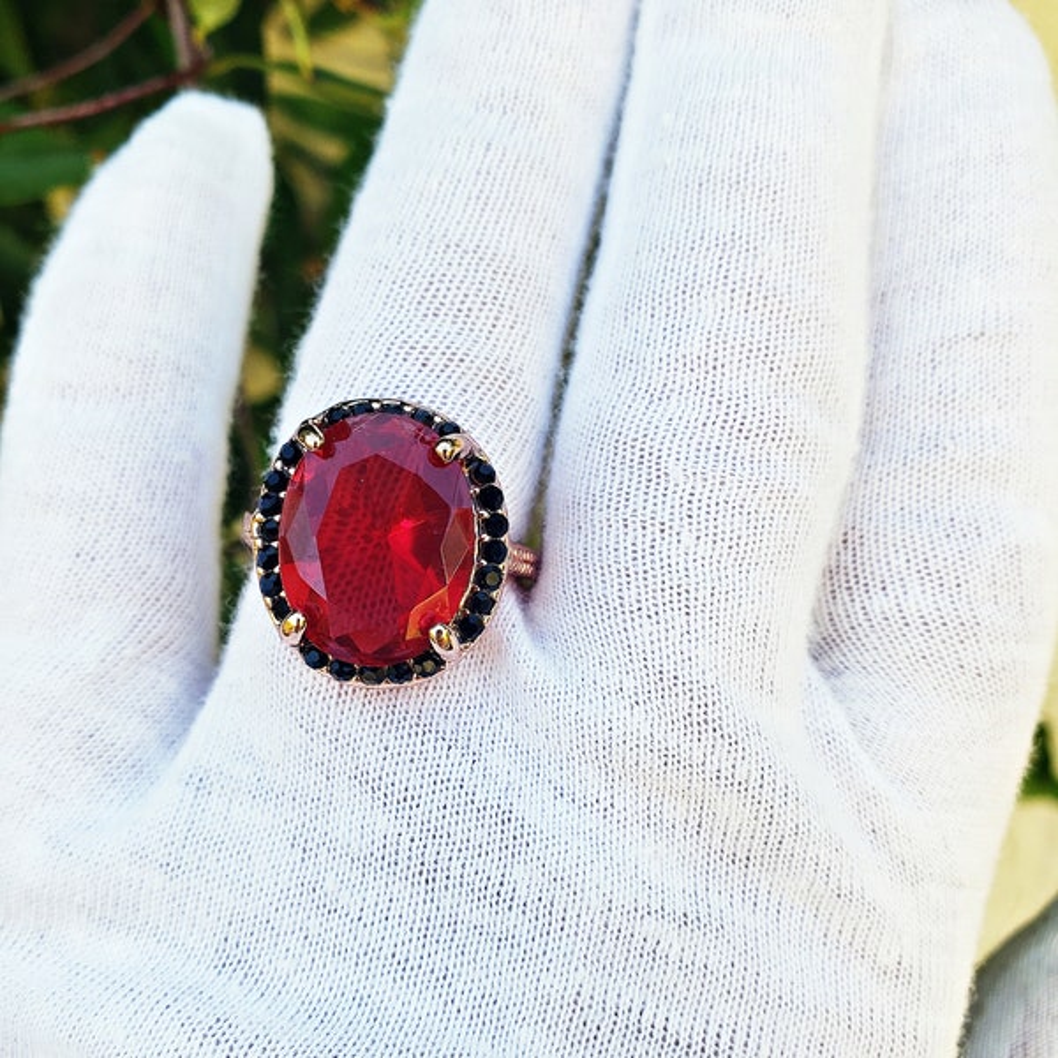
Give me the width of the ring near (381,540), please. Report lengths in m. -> Approx. 0.021 meters
